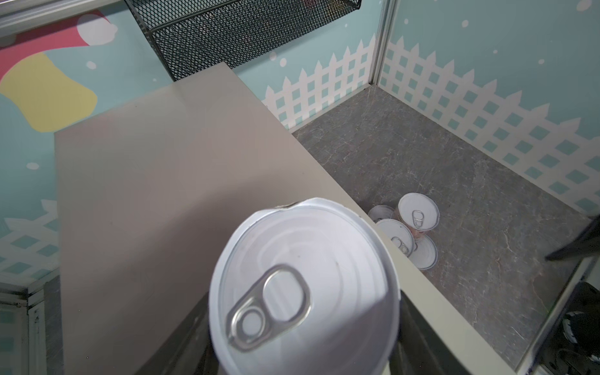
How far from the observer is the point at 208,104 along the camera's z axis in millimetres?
253

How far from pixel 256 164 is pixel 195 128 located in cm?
8.6

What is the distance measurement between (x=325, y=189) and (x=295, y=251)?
10.5 centimetres

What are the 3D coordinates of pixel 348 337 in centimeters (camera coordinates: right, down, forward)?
(1.7, 4.7, 7.5)

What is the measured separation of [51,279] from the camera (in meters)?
0.542

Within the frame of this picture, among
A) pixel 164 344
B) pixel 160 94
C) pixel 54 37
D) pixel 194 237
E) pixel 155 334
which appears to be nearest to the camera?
pixel 164 344

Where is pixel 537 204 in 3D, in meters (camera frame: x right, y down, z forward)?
(0.594, 0.039, 0.532)

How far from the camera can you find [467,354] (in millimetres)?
123

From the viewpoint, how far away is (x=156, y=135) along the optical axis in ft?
0.758

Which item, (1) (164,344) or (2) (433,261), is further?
(2) (433,261)

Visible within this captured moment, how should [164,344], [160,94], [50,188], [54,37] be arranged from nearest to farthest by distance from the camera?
1. [164,344]
2. [160,94]
3. [54,37]
4. [50,188]

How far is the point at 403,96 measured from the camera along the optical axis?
803 millimetres

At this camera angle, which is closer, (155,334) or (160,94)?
(155,334)

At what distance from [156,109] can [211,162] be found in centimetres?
11.4

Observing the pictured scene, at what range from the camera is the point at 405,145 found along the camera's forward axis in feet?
2.147

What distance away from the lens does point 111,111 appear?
0.257 metres

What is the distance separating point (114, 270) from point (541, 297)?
27.30 inches

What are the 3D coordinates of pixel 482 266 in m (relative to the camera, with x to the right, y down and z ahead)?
(0.397, 0.160, 0.468)

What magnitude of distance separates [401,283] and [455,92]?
727mm

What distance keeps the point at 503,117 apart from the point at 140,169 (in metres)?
0.818

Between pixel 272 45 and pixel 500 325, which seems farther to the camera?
pixel 500 325

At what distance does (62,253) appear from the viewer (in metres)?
0.172

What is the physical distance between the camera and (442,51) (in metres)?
0.615
